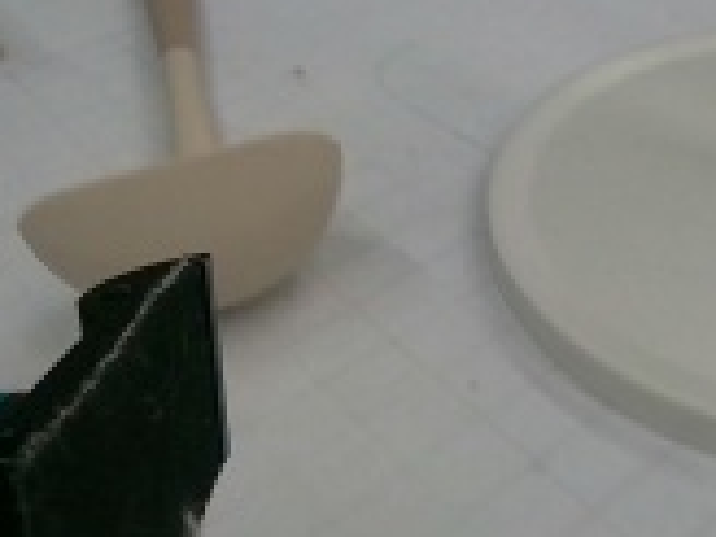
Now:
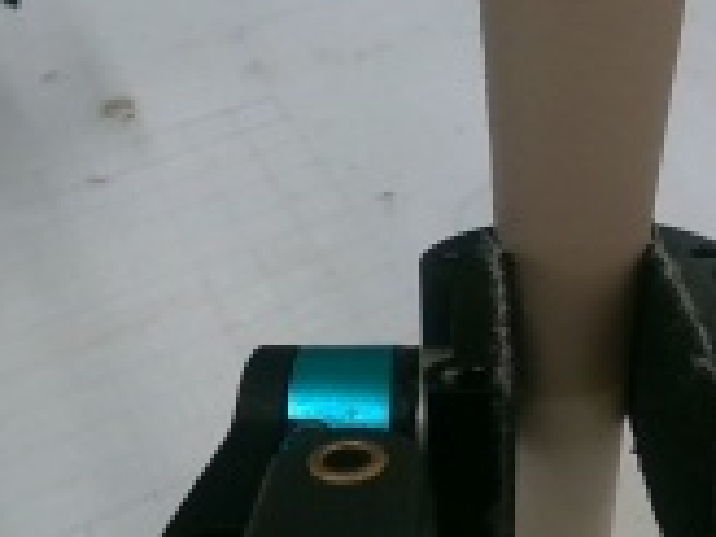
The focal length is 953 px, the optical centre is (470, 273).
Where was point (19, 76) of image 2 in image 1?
out of view
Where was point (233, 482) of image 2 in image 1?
on the gripper
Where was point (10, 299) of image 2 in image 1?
out of view
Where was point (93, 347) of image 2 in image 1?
out of view
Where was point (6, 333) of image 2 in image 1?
out of view
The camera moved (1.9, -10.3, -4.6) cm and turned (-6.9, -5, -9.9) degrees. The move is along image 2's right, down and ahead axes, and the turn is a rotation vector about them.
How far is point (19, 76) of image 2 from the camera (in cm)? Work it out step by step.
Match in image 1: out of view, so can't triangulate
Depth ≈ 50.0 cm
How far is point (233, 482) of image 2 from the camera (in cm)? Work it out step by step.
Match in image 1: it moves with the camera, so can't triangulate
Depth ≈ 7.6 cm
